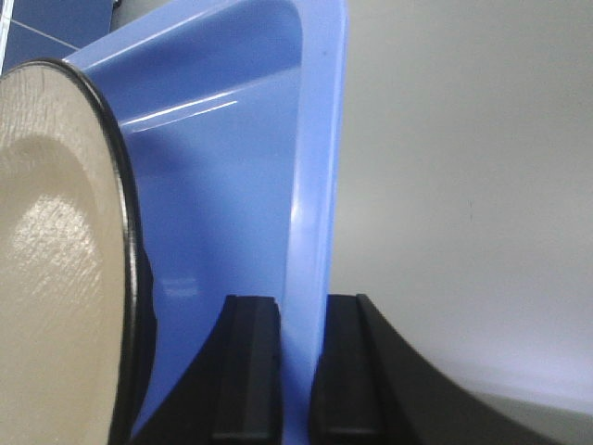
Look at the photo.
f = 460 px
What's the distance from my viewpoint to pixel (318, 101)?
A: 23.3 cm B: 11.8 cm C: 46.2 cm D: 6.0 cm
B
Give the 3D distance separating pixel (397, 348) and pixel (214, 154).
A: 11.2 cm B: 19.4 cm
A
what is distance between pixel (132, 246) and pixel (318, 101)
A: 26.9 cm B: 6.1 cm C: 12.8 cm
B
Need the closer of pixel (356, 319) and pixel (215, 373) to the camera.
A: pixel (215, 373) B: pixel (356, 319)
A
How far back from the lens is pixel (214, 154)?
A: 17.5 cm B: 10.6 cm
A
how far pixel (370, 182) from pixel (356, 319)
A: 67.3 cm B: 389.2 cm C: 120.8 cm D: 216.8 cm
C
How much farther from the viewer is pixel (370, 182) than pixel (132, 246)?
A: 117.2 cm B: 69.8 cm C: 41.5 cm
A
